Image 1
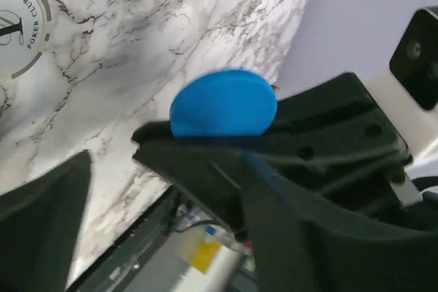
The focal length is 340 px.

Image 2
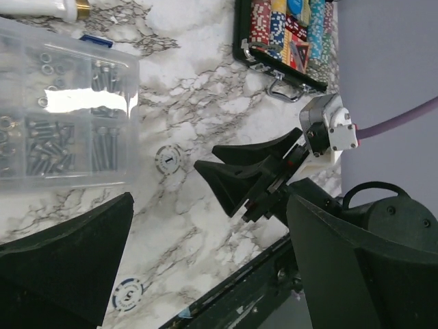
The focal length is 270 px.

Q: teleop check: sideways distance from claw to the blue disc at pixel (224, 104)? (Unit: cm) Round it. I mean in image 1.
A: right: 3cm
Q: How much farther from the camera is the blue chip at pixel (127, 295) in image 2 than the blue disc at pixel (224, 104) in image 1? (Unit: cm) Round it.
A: 18cm
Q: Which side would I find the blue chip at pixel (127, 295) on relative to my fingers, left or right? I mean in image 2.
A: left
